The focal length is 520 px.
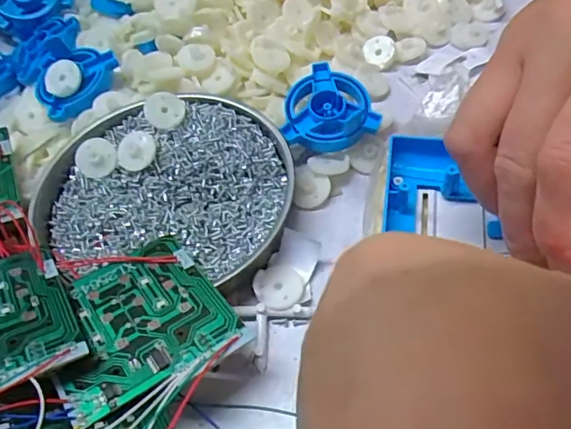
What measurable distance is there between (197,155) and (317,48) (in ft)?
0.367

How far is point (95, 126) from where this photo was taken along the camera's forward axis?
0.305m

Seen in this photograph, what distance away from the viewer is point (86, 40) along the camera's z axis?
351 mm

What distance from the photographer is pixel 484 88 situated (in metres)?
0.181

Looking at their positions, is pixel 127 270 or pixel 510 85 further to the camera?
pixel 127 270

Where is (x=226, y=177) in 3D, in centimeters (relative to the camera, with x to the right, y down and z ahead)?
(-3.3, -2.1, 28.7)

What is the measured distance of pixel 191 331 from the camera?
21.2 centimetres

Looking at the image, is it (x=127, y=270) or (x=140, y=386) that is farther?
(x=127, y=270)

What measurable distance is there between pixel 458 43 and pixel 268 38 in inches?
4.93

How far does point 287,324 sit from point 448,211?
0.296ft

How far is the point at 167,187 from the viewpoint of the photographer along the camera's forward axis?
0.942ft

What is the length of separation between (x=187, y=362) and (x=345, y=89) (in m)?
0.178

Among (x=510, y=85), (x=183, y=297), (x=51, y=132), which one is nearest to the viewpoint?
(x=510, y=85)

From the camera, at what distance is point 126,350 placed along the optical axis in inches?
8.16

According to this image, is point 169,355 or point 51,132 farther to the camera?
point 51,132

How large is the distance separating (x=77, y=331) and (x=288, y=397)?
0.092m

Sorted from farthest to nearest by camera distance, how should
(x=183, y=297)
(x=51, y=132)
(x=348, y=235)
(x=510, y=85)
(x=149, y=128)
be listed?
(x=51, y=132), (x=149, y=128), (x=348, y=235), (x=183, y=297), (x=510, y=85)

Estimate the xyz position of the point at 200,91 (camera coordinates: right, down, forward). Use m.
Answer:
(-0.051, -0.073, 0.308)

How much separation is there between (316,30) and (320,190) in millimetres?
121

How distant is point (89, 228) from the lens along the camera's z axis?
27.7 cm

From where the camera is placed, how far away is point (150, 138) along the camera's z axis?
0.293 meters

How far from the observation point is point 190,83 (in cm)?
31.1

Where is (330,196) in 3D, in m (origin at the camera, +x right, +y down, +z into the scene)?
(0.024, -0.010, 0.282)
